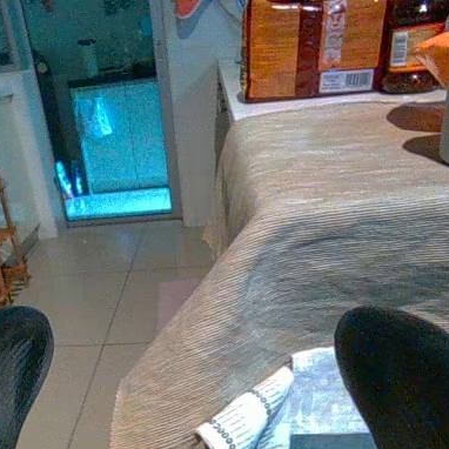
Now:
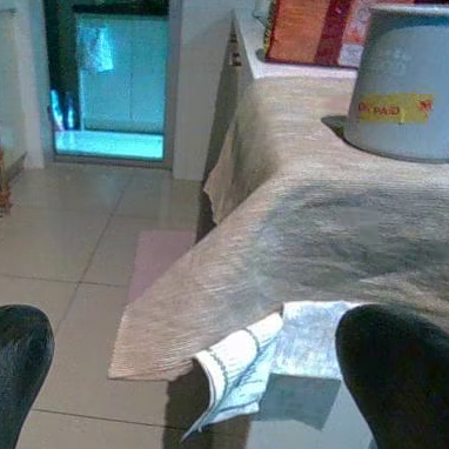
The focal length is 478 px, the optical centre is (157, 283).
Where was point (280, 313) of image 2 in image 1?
[289, 366]
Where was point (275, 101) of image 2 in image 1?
[255, 140]
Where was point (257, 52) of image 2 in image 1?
[238, 95]
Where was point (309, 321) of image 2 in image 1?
[325, 370]
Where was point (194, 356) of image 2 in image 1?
[196, 431]
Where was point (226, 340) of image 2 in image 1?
[230, 407]
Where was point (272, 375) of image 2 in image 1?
[294, 437]
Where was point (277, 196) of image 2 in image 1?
[259, 241]
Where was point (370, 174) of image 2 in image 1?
[359, 201]
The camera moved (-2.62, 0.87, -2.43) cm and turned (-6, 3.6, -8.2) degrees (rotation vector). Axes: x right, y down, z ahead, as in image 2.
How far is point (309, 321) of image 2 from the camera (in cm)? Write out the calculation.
Same point in image 1: (325, 370)
Lens distortion: small
Without the rotation = (325, 370) rotated by (6, -3.6, 8.2) degrees = (280, 338)
Shift in x = 280 − 309 = -29 px
Pixels from centre = 280 − 157 = 123 px
Depth = (focal length × move right − pixels from centre × move ahead) / shift = (478 × (-2.62) − 123 × (-2.43)) / (-29) = (-1252.36 − (-298.89)) / (-29) = -953.47 / (-29) = 32.9 cm
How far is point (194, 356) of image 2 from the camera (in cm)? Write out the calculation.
Same point in image 1: (196, 431)
Lens distortion: small
Without the rotation = (196, 431) rotated by (6, -3.6, 8.2) degrees = (148, 379)
Shift in x = 148 − 194 = -46 px
Pixels from centre = 148 − 157 = -9 px
Depth = (focal length × move right − pixels from centre × move ahead) / shift = (478 × (-2.62) − (-9) × (-2.43)) / (-46) = (-1252.36 − 21.87) / (-46) = -1274.23 / (-46) = 27.7 cm
